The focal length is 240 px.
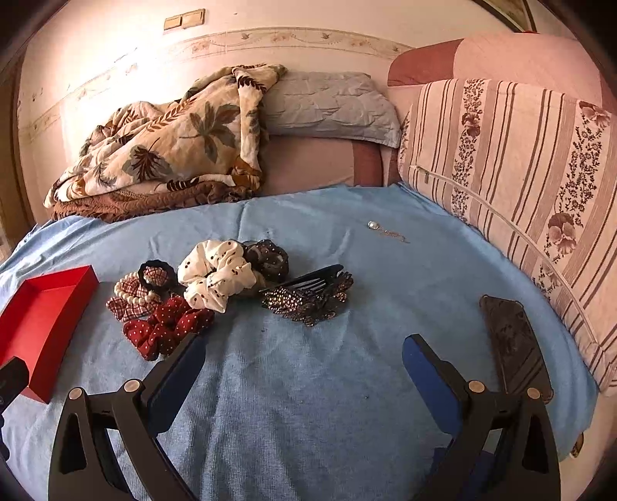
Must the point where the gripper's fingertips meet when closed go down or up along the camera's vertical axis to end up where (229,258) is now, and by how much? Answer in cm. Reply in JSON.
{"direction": "up", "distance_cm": 4.4}

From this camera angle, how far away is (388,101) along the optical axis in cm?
54.3

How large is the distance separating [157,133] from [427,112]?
66.5 cm

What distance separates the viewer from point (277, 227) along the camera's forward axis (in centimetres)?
41.6

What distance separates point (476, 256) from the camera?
0.333m

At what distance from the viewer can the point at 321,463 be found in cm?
12.3

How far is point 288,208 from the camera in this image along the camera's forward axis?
489 mm

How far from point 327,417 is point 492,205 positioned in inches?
16.31

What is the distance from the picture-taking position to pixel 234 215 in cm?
46.5

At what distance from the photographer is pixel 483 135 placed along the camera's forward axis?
11.47 inches

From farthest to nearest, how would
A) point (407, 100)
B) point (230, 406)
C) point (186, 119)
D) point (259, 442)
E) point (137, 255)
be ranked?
point (407, 100) > point (186, 119) > point (137, 255) > point (230, 406) > point (259, 442)

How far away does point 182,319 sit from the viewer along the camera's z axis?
0.205 meters

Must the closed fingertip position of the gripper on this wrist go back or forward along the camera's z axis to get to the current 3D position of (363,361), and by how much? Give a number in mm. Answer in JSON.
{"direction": "forward", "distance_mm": 68}

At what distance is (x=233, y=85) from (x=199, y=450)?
728mm

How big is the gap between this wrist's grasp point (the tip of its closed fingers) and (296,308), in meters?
0.103

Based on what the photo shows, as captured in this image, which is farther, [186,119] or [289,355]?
[186,119]

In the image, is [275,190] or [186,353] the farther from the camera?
[275,190]

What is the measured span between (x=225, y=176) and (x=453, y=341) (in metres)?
0.565

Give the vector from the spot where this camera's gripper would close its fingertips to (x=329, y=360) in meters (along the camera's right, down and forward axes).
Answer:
(0.021, 0.048, 0.072)

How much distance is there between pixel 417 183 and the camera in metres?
0.523

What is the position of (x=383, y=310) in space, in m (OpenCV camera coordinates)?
(0.088, 0.049, 0.249)

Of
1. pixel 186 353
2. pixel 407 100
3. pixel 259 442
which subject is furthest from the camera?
pixel 407 100

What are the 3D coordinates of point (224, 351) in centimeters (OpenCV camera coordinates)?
(-7.7, 8.3, 20.8)

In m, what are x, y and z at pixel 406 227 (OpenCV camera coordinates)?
(0.194, -0.074, 0.417)

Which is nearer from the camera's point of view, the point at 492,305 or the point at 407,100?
the point at 492,305

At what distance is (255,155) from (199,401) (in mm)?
501

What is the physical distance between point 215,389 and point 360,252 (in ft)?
0.878
